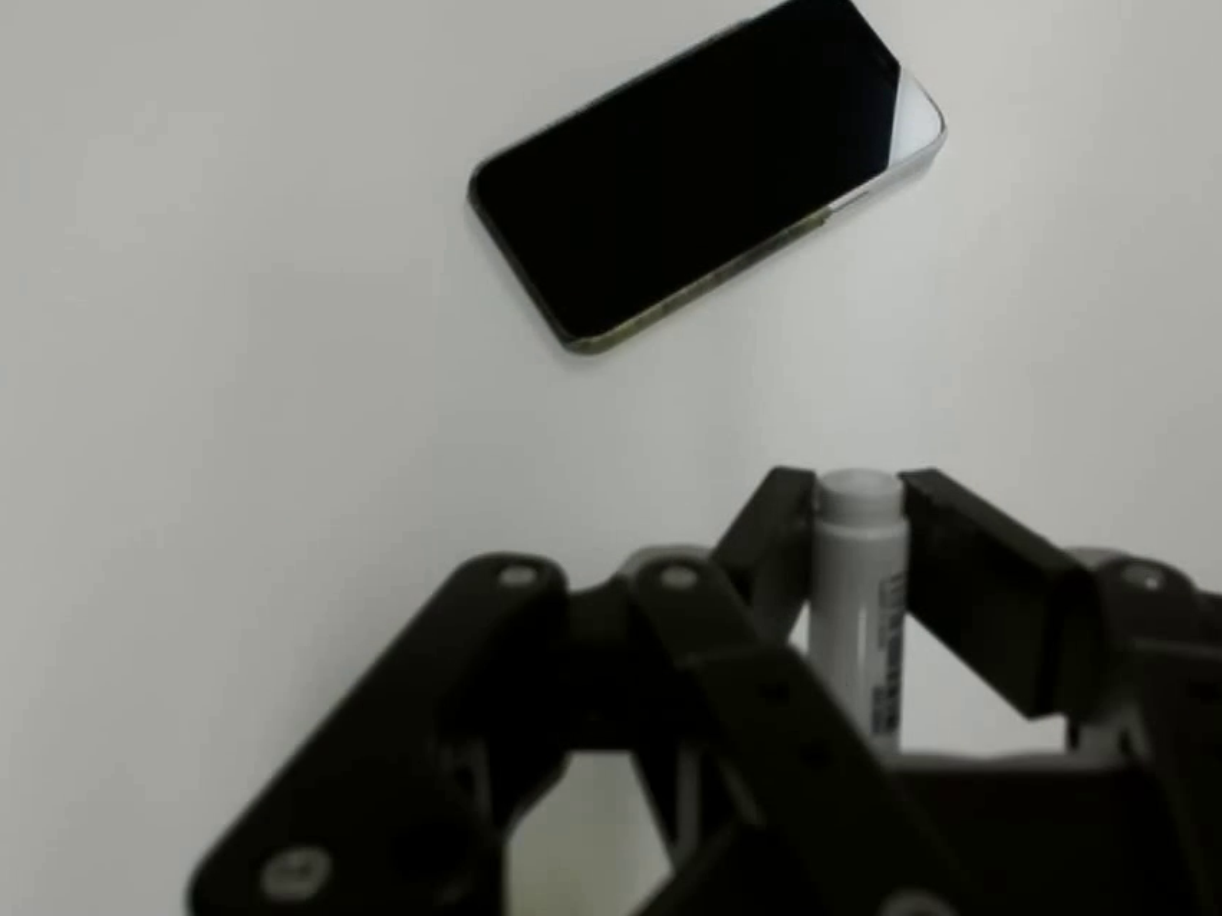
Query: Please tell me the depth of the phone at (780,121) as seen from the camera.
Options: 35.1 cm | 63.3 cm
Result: 35.1 cm
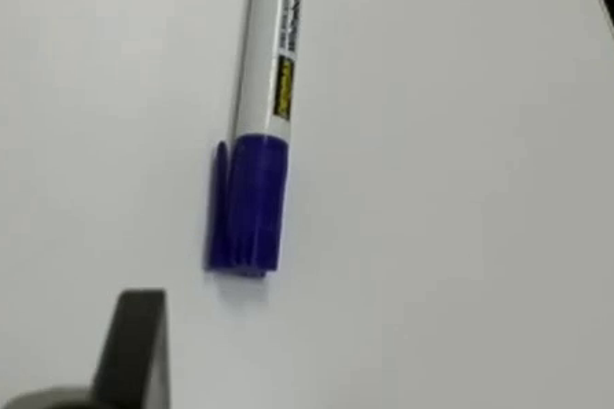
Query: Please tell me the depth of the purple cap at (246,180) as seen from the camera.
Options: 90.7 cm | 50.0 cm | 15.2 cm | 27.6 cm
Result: 27.6 cm
